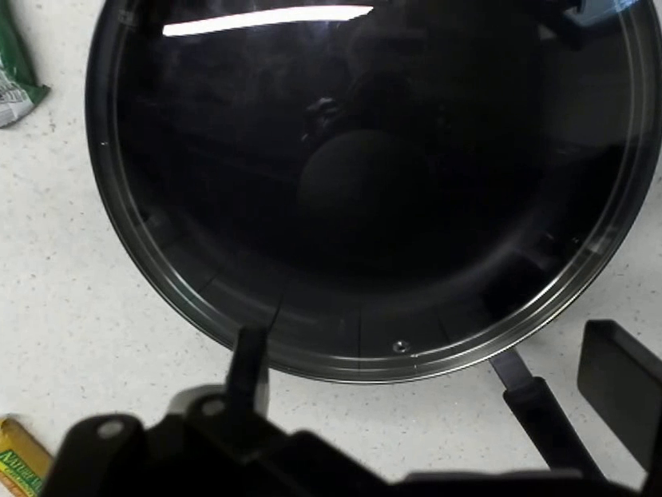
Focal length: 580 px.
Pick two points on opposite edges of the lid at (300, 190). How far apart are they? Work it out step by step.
Physical span: about 27.7 cm
Edge pixels: (101, 190), (645, 190)
Span in pixels = 645 - 101 = 544 px
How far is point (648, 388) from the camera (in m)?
0.125
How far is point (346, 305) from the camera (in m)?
0.391
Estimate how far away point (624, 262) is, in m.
0.380
